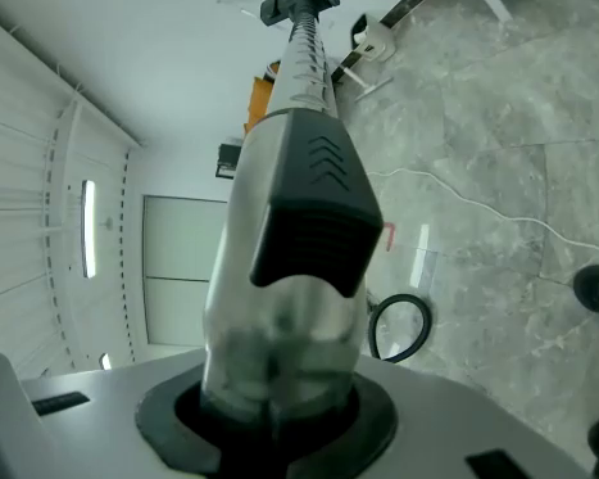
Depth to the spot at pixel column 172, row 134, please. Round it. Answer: That's 105 inches.
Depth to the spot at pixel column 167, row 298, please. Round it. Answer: That's 138 inches.
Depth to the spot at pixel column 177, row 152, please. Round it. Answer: That's 125 inches.
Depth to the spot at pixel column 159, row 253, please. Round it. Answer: That's 133 inches.
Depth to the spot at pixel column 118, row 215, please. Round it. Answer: That's 107 inches.
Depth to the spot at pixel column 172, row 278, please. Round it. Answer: That's 139 inches.
